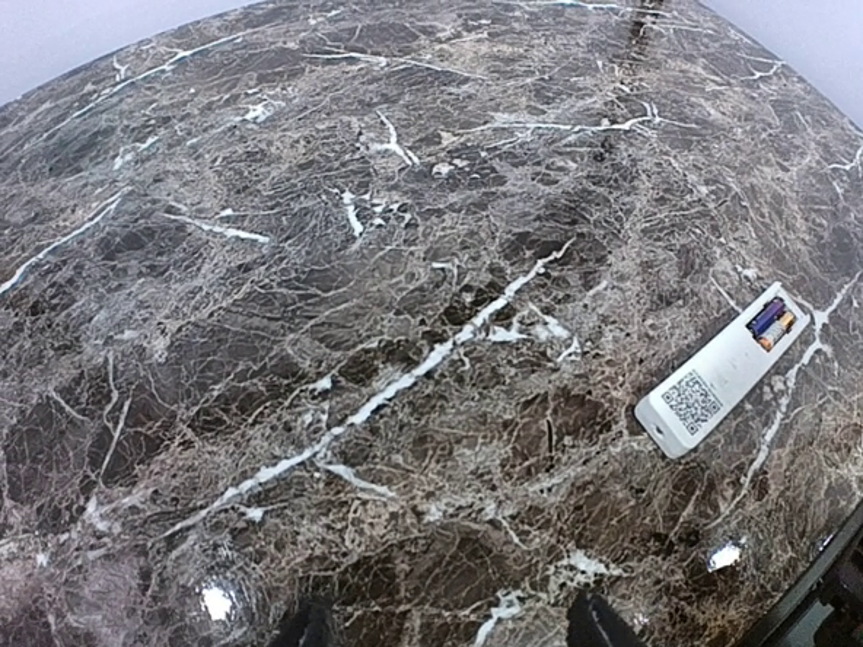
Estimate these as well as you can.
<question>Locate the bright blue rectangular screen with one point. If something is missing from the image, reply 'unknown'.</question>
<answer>unknown</answer>
<question>Would the hand remain short of the batteries at (x=771, y=322) following a 7.4 centimetres forward move along its axis? If something is missing from the image, reply 'unknown'.</question>
<answer>Yes.</answer>
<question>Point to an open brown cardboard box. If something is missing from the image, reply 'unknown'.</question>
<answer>unknown</answer>
